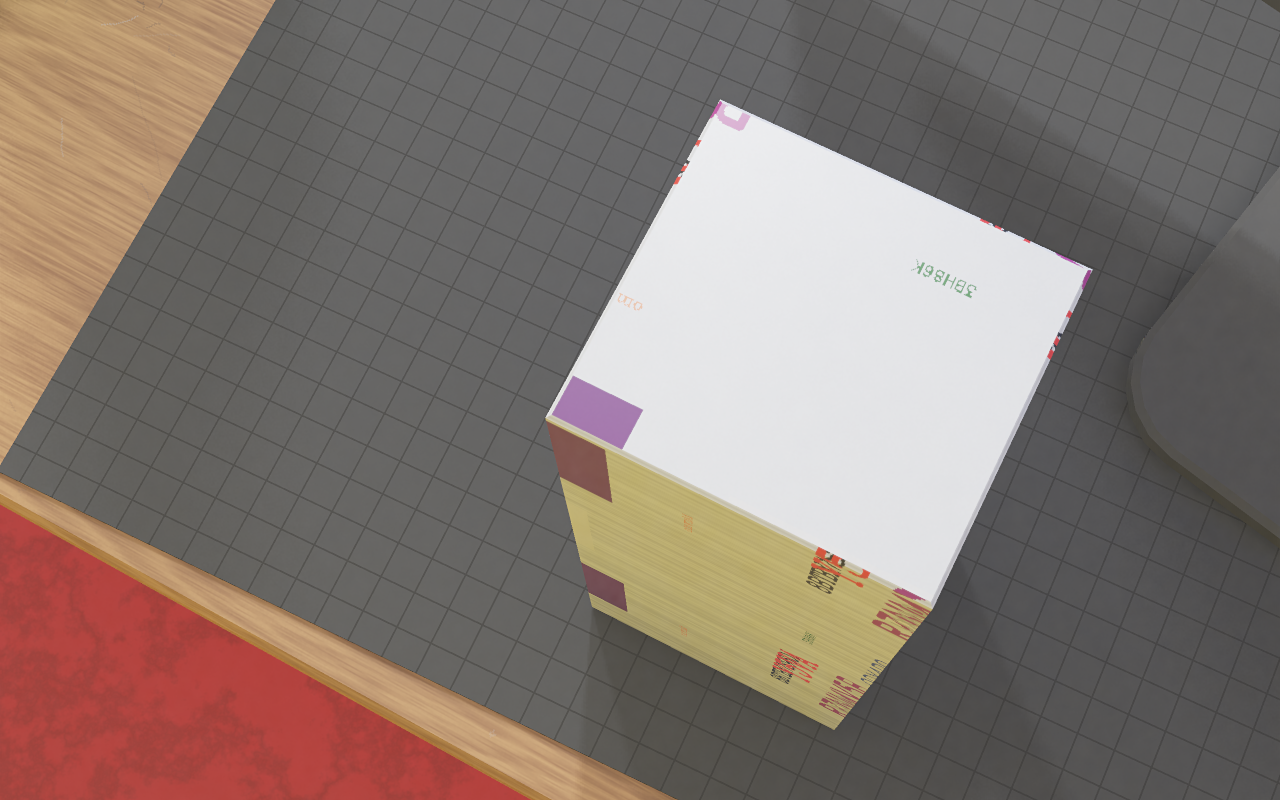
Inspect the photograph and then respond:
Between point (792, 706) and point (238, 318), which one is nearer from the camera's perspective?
point (792, 706)

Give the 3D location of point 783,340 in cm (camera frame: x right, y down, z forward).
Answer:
(2.5, -1.0, 30.9)

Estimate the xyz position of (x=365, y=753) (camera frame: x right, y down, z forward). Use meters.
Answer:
(-0.201, 0.259, 1.302)

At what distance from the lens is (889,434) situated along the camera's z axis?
0.304 metres

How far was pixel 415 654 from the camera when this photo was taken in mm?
483

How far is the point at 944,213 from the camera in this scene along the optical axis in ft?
1.034

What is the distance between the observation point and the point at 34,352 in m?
0.512

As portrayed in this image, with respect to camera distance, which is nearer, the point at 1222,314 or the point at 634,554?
the point at 634,554

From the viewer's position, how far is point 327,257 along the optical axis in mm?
517

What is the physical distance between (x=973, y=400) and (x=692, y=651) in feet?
0.601

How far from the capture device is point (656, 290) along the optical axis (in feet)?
1.023

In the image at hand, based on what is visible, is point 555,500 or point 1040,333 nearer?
point 1040,333

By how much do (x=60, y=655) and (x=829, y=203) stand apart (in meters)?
1.136

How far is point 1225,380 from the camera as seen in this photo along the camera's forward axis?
19.33 inches

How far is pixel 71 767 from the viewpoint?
1.303 m

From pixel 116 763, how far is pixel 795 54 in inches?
37.69

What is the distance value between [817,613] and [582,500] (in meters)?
0.052

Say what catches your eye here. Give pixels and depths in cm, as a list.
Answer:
- box (798,410): 30.5 cm
